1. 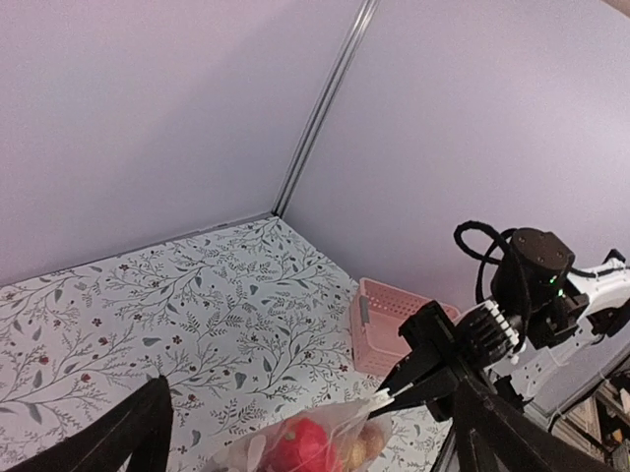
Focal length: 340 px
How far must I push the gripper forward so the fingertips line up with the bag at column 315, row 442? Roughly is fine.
Around 48mm to go.

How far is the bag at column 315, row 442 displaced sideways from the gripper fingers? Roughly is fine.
Best guess: 2mm right.

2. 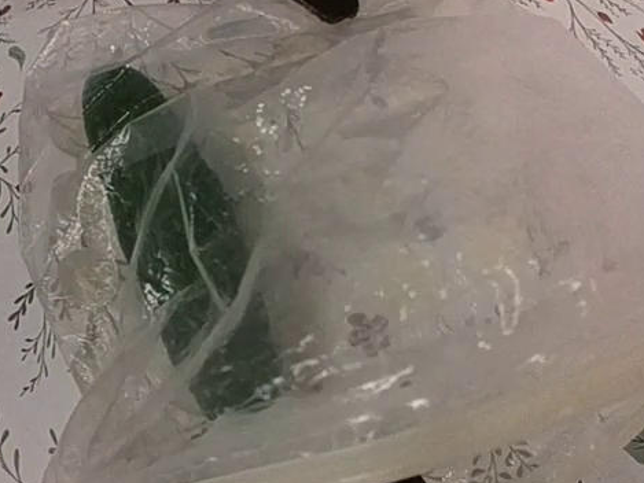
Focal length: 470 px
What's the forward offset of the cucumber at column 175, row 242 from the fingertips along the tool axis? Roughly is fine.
97mm forward.

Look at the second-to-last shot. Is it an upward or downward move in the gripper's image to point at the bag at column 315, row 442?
Needs to go down.

